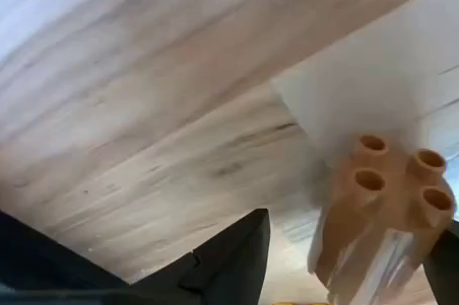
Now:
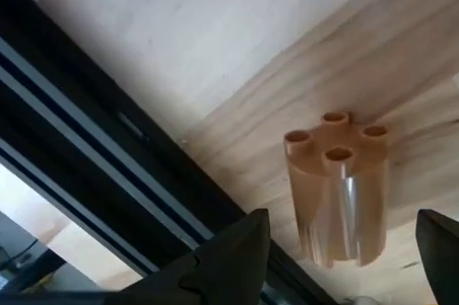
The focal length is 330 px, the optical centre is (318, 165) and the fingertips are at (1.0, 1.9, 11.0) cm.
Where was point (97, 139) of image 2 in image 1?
out of view
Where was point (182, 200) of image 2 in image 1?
out of view
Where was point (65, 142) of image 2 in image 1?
out of view
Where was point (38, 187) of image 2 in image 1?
out of view
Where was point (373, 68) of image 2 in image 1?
[174, 62]
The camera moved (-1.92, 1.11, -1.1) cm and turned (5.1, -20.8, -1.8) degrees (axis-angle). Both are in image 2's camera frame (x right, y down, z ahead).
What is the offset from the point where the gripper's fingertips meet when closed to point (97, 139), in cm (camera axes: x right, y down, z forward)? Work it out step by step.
Match in image 1: out of view, so can't triangulate
Depth by eye ≈ 12.4 cm
Right of the camera = (x - centre x) * depth / focal length = (97 - 318) * 12.4 / 330 = -8.3 cm
Down from the camera = (y - centre y) * depth / focal length = (139 - 165) * 12.4 / 330 = -1.0 cm
Offset = (right, down, depth) - fingertips = (-8.3, -1.0, 12.4) - (1.0, 1.9, 11.0) = (-9.3, -2.9, 1.4) cm
Between the fingers? no
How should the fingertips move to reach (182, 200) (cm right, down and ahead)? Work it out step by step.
Match in image 1: out of view, so can't triangulate
Depth by eye ≈ 13.4 cm
Right of the camera = (x - centre x) * depth / focal length = (182 - 318) * 13.4 / 330 = -5.5 cm
Down from the camera = (y - centre y) * depth / focal length = (200 - 165) * 13.4 / 330 = 1.4 cm
Offset = (right, down, depth) - fingertips = (-5.5, 1.4, 13.4) - (1.0, 1.9, 11.0) = (-6.5, -0.5, 2.4) cm
Between the fingers? no
